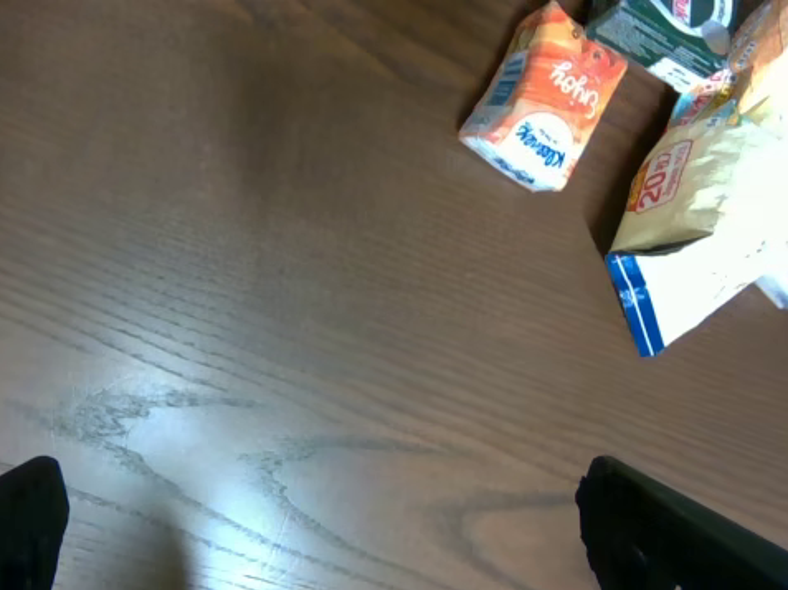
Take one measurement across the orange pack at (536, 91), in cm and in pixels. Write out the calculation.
True size ≈ 5.2 cm
Endpoints: (499, 71), (595, 124)
Apparent size = √((595 − 499)² + (124 − 71)²) = 110 px
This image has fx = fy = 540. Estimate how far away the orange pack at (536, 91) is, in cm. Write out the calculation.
Depth = focal length × true size ÷ apparent size = 540 × 5.2 ÷ 110 = 25.5 cm
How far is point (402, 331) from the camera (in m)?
0.289
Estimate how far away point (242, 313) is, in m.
0.275
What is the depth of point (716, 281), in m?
0.271
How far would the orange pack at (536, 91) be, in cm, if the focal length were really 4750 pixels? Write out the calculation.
Depth = focal length × true size ÷ apparent size = 4750 × 5.2 ÷ 110 = 224.5 cm
